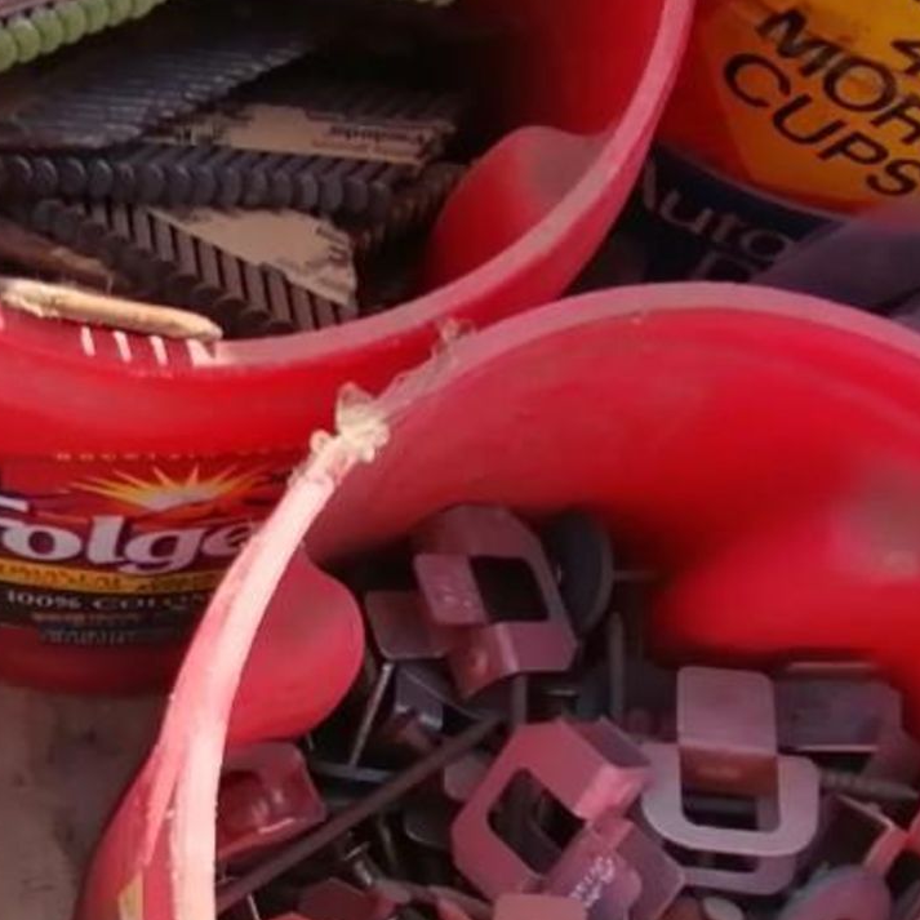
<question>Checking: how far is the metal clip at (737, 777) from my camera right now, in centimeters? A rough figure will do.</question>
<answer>61</answer>
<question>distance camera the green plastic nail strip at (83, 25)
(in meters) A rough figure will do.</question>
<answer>0.57</answer>
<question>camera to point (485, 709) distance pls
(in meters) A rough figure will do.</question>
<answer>0.61</answer>
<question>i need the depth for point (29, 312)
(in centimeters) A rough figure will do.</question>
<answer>54</answer>
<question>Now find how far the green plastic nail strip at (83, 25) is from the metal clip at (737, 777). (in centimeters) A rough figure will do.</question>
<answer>18</answer>
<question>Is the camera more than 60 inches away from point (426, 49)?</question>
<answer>no</answer>
